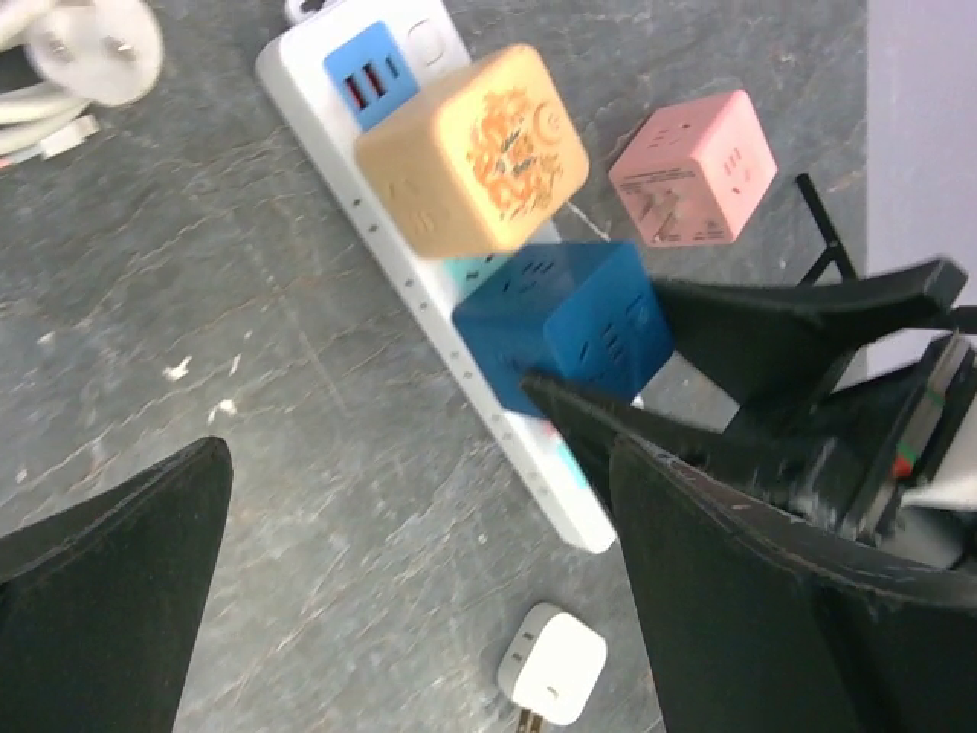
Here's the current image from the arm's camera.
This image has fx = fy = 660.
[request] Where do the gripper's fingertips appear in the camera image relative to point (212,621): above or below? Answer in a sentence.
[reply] The gripper's fingertips appear above point (212,621) in the camera image.
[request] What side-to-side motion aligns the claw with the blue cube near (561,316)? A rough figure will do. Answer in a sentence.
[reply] The lateral offset of the blue cube near (561,316) from the gripper fingertips is 0.05 m right.
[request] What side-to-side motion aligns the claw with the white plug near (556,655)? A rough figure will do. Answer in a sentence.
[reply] The lateral offset of the white plug near (556,655) from the gripper fingertips is 0.08 m right.
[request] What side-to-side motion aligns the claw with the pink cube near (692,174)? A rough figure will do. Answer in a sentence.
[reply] The lateral offset of the pink cube near (692,174) from the gripper fingertips is 0.14 m right.
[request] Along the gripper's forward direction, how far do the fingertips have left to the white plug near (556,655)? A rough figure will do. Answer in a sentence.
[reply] Moving straight along its axis, the tool tip reaches the level of the white plug near (556,655) after 0.03 m.
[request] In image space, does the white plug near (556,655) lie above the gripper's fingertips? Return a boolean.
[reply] False.
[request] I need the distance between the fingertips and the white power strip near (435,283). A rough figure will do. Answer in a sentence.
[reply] From the fingertips, the distance to the white power strip near (435,283) comes to 0.14 m.
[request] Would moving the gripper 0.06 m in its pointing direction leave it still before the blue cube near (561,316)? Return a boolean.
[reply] True
